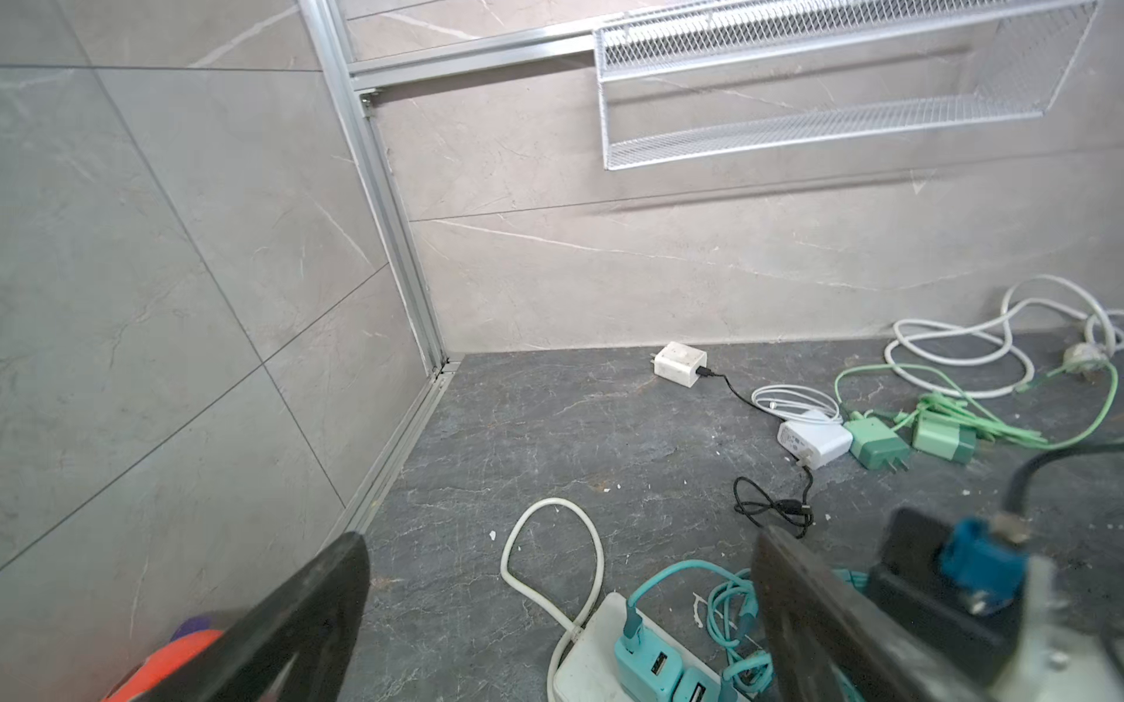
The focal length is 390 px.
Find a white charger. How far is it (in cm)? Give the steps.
Location: (817, 442)
Opposite edges: (811, 468), (816, 424)
Apparent span = sqrt((816 - 811)**2 + (468 - 424)**2) = 44 px
Actual span ~ 4.5 cm
Distance from the camera = focal length * actual span / apparent span = 390 * 4.5 / 44 = 39.9 cm
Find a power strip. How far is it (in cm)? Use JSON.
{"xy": [583, 671], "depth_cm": 28.5}
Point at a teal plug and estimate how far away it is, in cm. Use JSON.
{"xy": [650, 664], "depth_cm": 24.6}
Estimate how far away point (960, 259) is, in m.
0.56
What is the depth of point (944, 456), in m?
0.41
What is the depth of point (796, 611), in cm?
8.0
